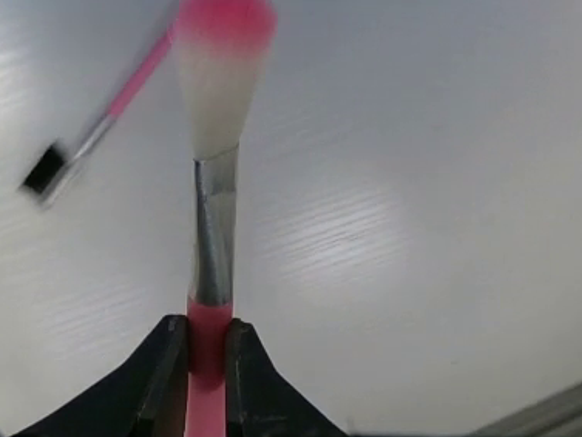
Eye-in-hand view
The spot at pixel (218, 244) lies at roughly 133 millimeters from the camera.
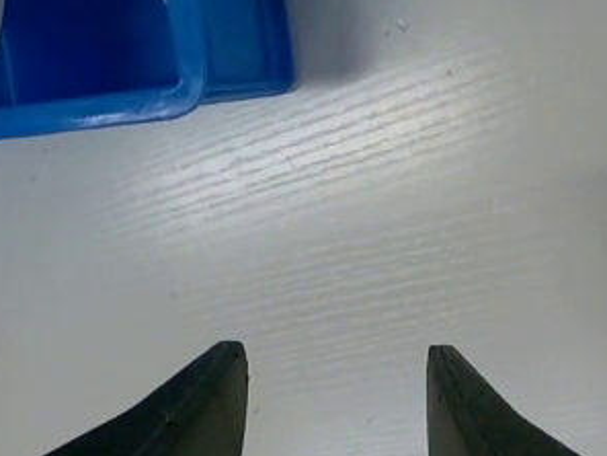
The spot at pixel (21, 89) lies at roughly 302 millimeters from the camera.
